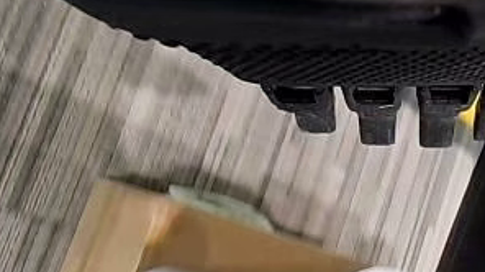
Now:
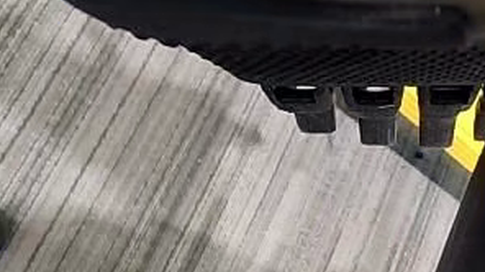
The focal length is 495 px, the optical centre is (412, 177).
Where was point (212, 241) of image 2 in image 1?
[74, 95]
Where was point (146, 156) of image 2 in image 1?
out of view
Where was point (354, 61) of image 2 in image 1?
on the gripper
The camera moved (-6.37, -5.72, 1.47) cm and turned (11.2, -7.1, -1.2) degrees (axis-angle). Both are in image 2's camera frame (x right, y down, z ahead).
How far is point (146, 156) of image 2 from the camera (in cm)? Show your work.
In image 1: out of view, so can't triangulate
Estimated depth ≈ 54.2 cm
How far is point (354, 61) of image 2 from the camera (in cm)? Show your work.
In image 1: it moves with the camera, so can't triangulate
Estimated depth ≈ 8.8 cm
